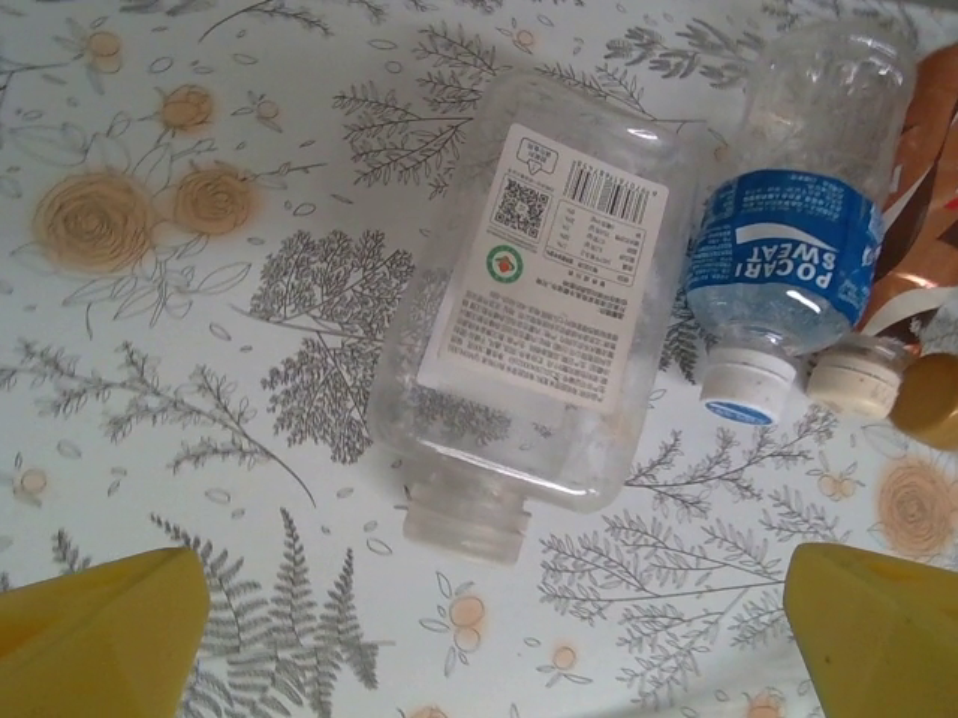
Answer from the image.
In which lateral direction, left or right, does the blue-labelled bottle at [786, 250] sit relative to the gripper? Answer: Right.
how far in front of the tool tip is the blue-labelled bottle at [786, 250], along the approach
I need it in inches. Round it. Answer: Approx. 5 inches.
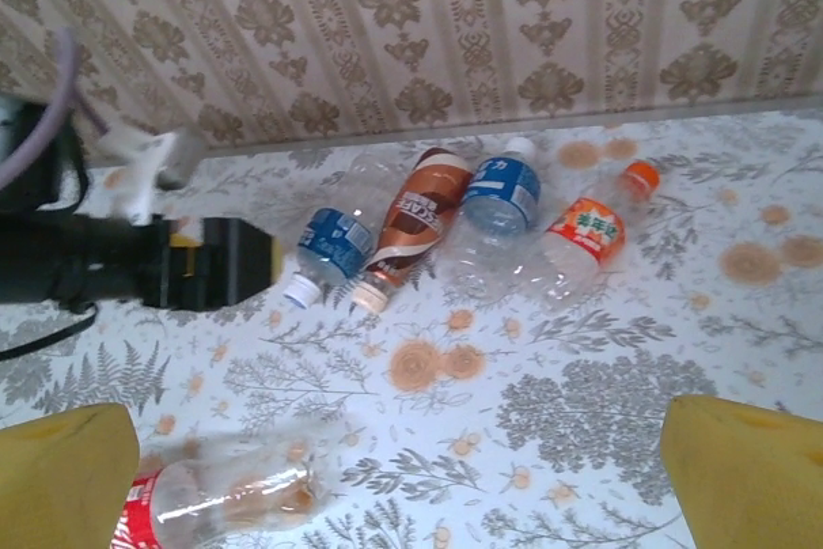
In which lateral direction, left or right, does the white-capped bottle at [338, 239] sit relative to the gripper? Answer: Left.
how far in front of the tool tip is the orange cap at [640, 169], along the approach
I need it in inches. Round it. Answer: Approx. 14 inches.
